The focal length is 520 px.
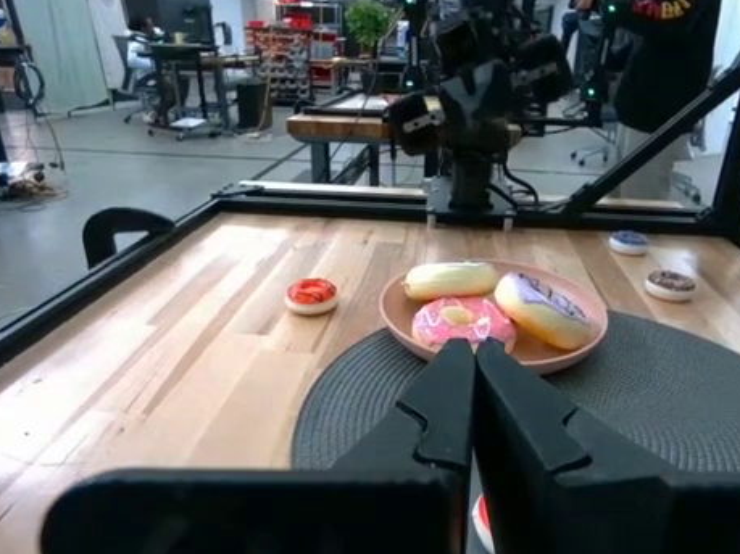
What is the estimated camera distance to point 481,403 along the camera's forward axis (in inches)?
3.36

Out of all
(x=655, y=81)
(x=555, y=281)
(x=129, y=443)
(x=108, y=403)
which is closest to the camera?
(x=129, y=443)

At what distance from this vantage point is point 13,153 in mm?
4056

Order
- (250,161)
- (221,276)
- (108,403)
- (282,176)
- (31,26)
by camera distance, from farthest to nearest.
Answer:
1. (31,26)
2. (250,161)
3. (282,176)
4. (221,276)
5. (108,403)

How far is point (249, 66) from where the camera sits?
4563mm

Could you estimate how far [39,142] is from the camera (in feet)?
14.423

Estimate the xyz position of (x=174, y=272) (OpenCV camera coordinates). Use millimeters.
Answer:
(-207, -4, 587)

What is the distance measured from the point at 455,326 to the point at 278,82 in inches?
179.48

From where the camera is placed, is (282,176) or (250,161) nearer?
(282,176)

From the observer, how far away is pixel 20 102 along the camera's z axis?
4669mm

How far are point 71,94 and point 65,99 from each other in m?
0.068

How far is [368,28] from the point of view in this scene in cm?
244.8

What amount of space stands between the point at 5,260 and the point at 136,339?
264.7cm

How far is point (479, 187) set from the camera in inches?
28.26

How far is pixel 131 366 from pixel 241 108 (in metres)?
4.616

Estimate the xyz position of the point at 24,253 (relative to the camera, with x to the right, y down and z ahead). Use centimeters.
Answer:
(-164.1, -11.2, 269.5)

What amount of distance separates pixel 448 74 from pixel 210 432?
1.361 feet

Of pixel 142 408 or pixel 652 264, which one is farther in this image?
pixel 652 264

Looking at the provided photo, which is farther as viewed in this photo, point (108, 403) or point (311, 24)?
point (311, 24)

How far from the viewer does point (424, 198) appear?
0.781 m

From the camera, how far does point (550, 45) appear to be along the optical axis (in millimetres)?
500

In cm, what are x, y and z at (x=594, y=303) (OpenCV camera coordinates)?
(19.9, 2.4, 44.3)

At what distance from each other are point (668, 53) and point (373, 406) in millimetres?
1682
